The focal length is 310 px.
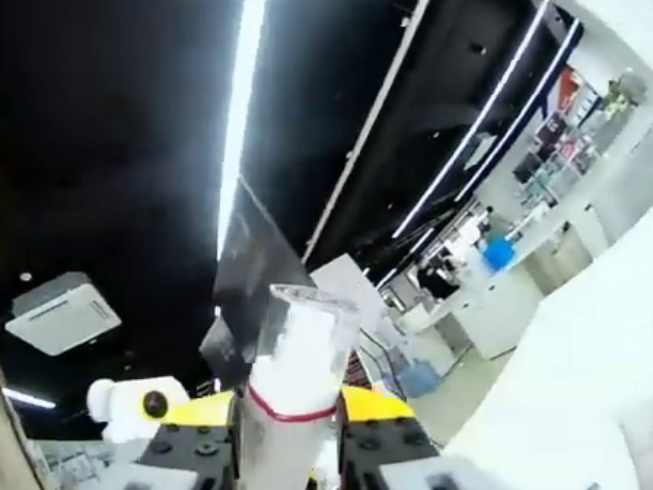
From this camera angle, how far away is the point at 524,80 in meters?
3.943

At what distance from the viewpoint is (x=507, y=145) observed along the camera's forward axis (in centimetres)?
491.5

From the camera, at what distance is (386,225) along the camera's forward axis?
5.254m

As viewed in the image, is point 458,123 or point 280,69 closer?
point 280,69

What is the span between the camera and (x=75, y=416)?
10.845ft

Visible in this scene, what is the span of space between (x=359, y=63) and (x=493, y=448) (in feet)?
8.553

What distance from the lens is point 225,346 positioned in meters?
1.495

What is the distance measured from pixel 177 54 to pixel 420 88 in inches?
98.61

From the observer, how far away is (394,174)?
13.387 ft

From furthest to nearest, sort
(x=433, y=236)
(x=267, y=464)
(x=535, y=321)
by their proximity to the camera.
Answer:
(x=433, y=236)
(x=535, y=321)
(x=267, y=464)

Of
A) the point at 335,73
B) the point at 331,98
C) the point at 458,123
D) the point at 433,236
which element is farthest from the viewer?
the point at 433,236

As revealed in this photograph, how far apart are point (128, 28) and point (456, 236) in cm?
580.7

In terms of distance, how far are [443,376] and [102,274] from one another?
150.44 inches

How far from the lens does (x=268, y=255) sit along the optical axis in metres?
0.632

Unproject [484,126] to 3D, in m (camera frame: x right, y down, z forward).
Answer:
(2.732, -2.005, 4.439)

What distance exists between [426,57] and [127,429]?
11.084 ft

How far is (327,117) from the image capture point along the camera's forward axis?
8.435ft

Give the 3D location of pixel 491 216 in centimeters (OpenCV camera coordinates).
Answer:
(309.9, -54.6, 511.3)

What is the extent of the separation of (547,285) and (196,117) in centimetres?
333.5

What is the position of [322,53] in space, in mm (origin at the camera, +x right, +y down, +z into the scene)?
(16, -1434, 1976)

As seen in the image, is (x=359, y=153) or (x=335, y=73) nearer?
(x=335, y=73)

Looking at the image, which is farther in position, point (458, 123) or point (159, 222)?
point (458, 123)

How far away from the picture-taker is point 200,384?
216.46 inches
